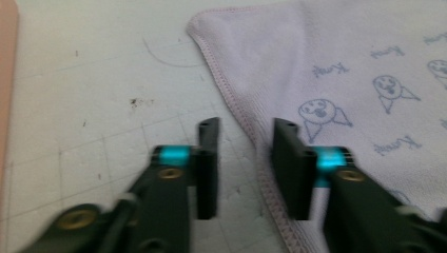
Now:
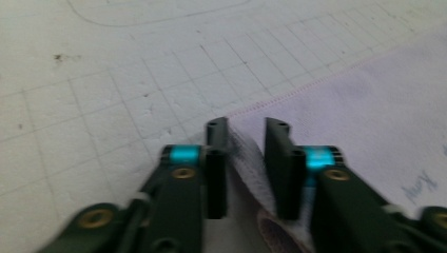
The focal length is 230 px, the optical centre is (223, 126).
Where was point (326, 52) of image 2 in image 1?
[417, 93]
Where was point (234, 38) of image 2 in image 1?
[307, 78]
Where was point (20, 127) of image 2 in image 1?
[98, 176]
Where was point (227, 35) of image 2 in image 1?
[299, 74]
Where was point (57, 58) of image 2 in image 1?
[133, 103]
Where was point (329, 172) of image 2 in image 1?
on the gripper
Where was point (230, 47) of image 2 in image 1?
[302, 89]
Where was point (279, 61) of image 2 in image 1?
[360, 106]
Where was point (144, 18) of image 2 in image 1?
[214, 57]
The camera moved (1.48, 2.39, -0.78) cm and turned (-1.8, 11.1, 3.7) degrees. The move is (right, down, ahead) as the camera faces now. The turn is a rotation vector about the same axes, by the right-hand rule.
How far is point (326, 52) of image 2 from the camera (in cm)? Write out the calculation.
Same point in image 1: (417, 93)
Lens distortion: small
Without the rotation = (417, 93) rotated by (1.8, -11.1, -3.7) degrees = (349, 81)
Disparity in y = 81 - 52 = 29 px
Pixels from centre = 81 - 126 = -45 px
Depth = (focal length * move down - pixels from centre * move ahead) / disparity = (230 * 2.39 - (-45) * (-0.78)) / 29 = (549.7 - 35.1) / 29 = 514.6 / 29 = 17.7 cm
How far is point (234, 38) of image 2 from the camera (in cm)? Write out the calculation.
Same point in image 1: (307, 78)
Lens distortion: small
Without the rotation = (307, 78) rotated by (1.8, -11.1, -3.7) degrees = (256, 69)
Disparity in y = 69 - 38 = 31 px
Pixels from centre = 69 - 126 = -57 px
Depth = (focal length * move down - pixels from centre * move ahead) / disparity = (230 * 2.39 - (-57) * (-0.78)) / 31 = (549.7 - 44.46) / 31 = 505.24 / 31 = 16.3 cm
